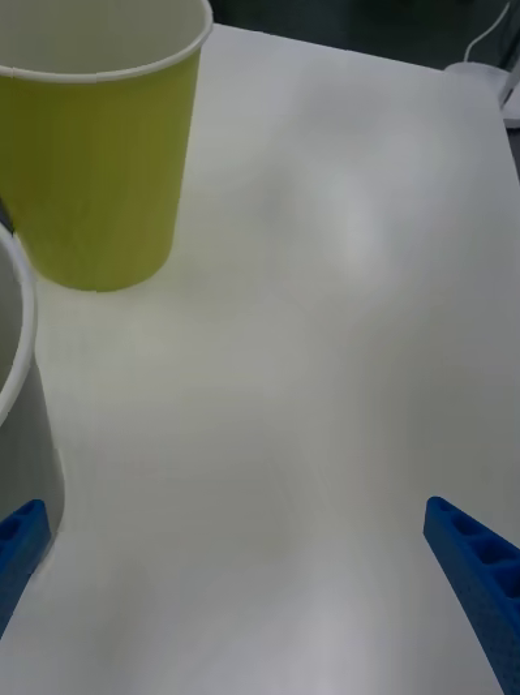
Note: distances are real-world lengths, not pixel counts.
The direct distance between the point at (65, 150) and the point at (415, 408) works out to 370 mm.
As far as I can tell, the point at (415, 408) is 490 mm from the camera.
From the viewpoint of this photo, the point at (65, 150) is 361 mm away.
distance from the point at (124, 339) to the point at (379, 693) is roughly 354 mm
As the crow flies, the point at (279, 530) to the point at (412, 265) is 352 mm.
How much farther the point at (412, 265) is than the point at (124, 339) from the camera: 119 mm.
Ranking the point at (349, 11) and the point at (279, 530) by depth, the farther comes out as the point at (349, 11).
